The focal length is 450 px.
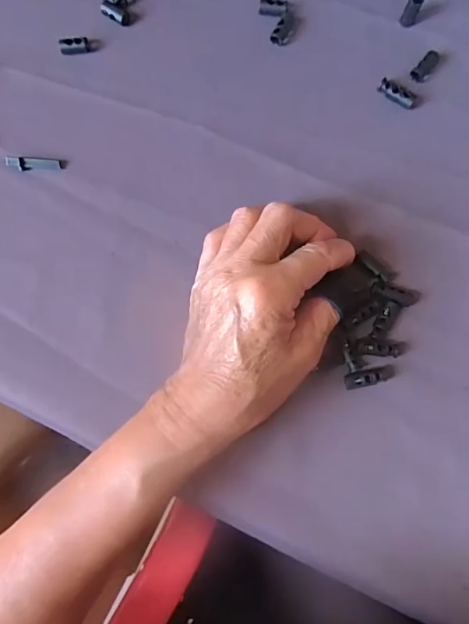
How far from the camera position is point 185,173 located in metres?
0.291

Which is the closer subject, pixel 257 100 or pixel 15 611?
pixel 15 611

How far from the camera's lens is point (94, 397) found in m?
0.281

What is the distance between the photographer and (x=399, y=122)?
0.929 feet

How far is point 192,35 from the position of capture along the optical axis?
11.80 inches

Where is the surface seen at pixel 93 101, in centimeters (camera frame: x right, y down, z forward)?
(-9.4, -14.1, 30.0)

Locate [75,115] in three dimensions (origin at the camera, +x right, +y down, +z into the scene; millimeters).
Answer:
(-107, -132, 300)

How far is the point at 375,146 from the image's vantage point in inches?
11.15

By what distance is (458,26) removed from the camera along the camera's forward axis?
0.289m

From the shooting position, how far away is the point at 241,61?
0.969ft

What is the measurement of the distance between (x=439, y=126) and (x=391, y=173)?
0.044 meters

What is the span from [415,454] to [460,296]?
10.0 cm

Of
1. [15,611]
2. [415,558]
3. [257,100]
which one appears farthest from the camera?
[257,100]

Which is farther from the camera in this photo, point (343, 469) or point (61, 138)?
point (61, 138)

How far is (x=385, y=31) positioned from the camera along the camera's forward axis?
0.292 meters

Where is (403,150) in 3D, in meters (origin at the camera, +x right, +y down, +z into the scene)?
(0.107, -0.102, 0.284)

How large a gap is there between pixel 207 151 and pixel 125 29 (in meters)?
0.104

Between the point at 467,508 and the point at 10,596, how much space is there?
10.02 inches

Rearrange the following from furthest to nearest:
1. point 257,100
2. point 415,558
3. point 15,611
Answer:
point 257,100 > point 415,558 > point 15,611

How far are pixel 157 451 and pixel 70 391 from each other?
0.086m

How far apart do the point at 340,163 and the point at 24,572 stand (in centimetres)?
29.4

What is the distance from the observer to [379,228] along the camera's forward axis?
11.00 inches
